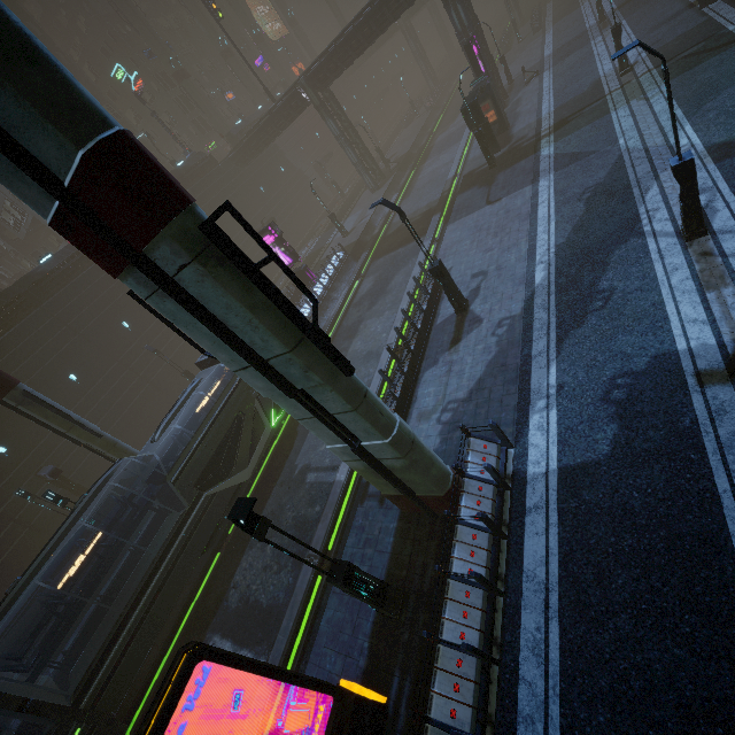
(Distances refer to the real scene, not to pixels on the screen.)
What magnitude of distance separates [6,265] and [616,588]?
6435cm

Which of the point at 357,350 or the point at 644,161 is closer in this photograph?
the point at 644,161

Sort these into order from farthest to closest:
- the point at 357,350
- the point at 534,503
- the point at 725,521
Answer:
the point at 357,350, the point at 534,503, the point at 725,521

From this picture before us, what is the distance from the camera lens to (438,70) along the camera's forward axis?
2884 inches

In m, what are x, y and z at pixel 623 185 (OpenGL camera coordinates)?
(10.21, 7.27, -14.68)

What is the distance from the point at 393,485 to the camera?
9.14 metres

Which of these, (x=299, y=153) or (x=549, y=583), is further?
(x=299, y=153)

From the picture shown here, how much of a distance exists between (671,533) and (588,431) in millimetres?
2696

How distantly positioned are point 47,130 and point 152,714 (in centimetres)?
778

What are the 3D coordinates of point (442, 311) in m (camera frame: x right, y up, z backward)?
(3.40, 2.52, -16.61)

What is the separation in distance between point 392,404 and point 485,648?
7613mm

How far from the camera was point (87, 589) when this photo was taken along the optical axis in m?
12.0

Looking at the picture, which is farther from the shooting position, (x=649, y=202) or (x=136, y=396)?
(x=136, y=396)

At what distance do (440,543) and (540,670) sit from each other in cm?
321

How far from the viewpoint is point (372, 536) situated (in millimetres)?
10953

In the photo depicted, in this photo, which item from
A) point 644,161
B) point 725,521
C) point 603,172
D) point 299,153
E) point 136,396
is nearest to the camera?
point 725,521

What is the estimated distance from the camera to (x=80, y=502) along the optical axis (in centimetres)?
1305

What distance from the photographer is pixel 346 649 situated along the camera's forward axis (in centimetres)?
923

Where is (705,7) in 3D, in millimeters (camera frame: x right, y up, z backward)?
(18996, 20221, -20641)

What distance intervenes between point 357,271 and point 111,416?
21.9 metres

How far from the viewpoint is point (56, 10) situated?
4709 cm

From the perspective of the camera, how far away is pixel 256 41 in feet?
183

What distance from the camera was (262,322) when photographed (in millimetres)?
5930
